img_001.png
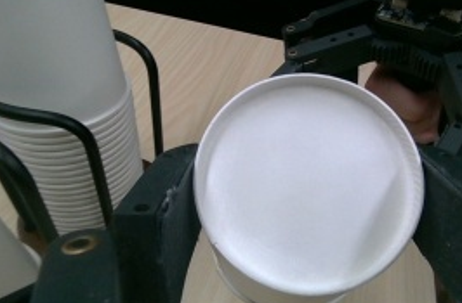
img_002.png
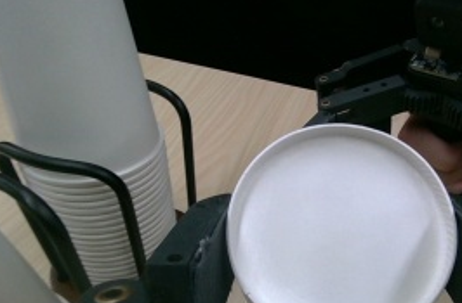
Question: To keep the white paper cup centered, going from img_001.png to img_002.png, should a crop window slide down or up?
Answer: Down

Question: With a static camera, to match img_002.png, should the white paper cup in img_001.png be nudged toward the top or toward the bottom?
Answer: Toward the bottom

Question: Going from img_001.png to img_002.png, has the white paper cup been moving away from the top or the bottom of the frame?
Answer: The top

